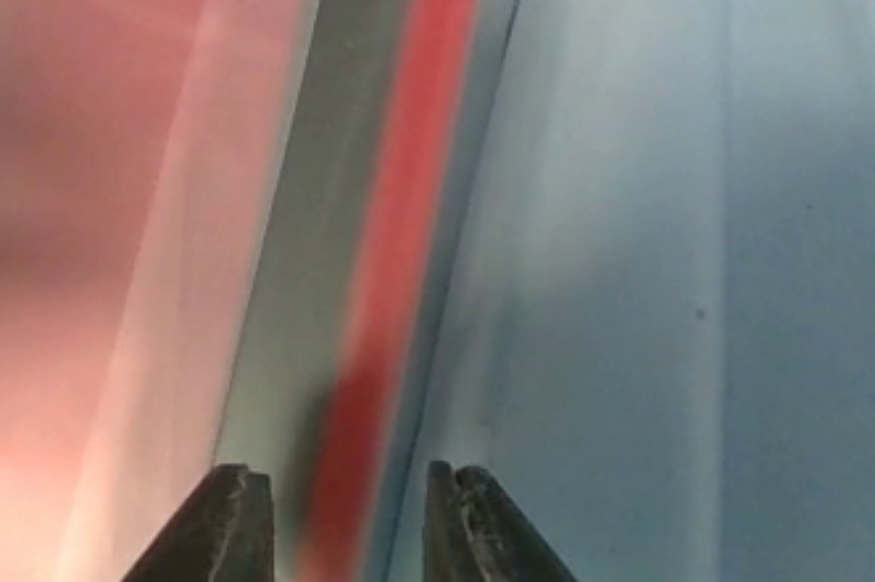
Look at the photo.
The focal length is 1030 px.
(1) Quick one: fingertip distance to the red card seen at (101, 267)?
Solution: approx. 3.9 centimetres
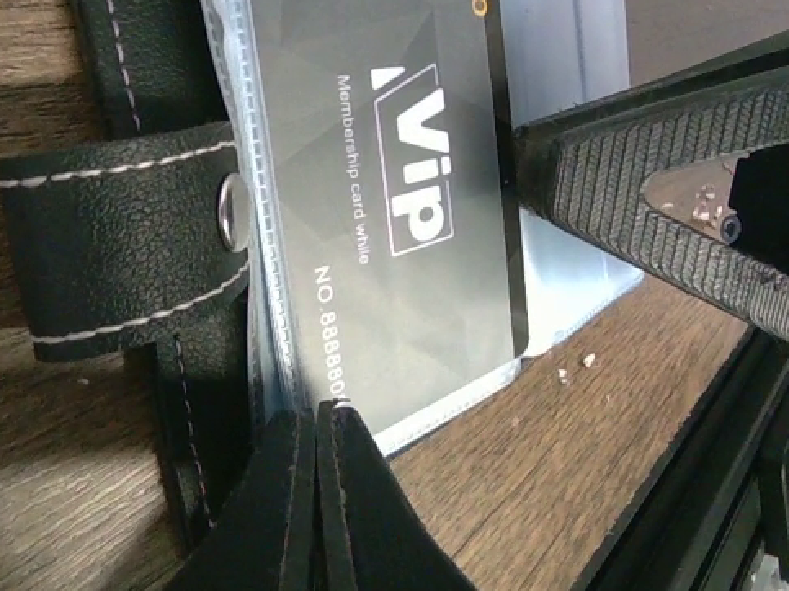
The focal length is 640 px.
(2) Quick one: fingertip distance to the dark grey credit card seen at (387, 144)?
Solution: approx. 4.7 centimetres
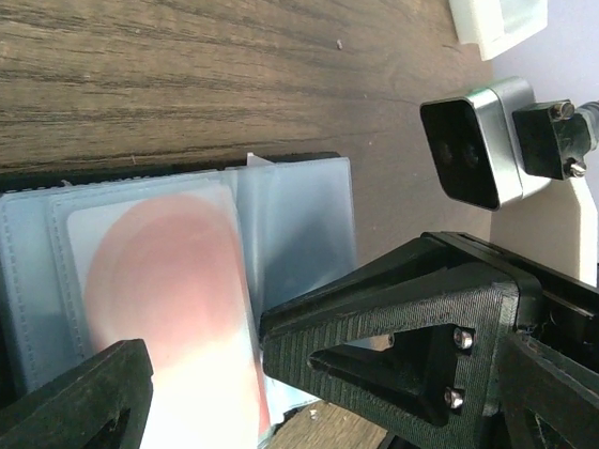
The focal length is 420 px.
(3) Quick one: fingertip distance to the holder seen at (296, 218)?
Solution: approx. 7.5 centimetres
